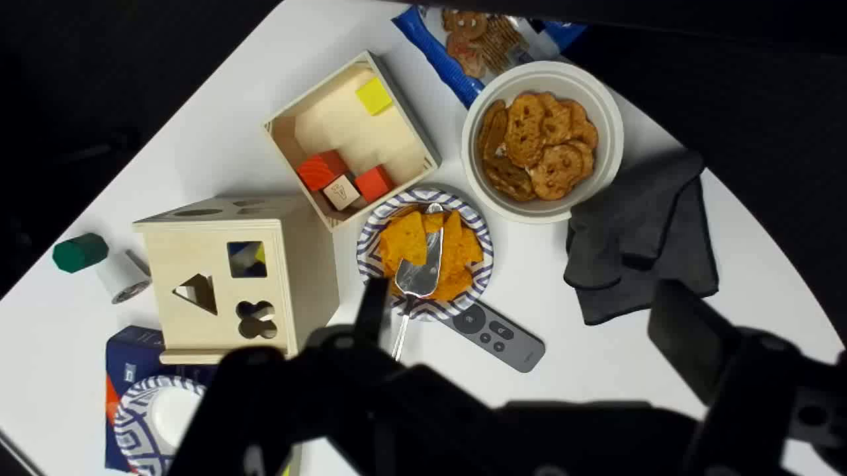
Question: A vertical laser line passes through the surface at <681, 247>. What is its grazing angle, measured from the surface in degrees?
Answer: about 85°

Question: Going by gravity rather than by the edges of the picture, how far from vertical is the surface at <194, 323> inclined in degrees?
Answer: about 86°

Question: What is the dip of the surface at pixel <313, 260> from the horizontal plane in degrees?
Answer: about 90°

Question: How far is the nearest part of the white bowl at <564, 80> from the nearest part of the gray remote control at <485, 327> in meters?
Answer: about 0.122 metres

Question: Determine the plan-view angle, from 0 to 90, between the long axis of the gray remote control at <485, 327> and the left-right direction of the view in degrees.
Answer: about 32°

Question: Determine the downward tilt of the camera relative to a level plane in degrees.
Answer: about 74°

